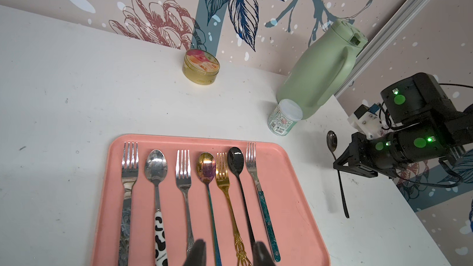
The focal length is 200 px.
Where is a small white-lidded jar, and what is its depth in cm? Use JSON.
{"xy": [286, 115], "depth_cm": 49.1}
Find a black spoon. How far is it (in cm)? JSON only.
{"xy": [236, 158], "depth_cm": 40.4}
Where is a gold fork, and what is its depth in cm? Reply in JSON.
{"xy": [222, 176], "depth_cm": 38.7}
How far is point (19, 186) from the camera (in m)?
0.264
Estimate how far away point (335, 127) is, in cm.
68.7
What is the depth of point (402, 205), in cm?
56.9
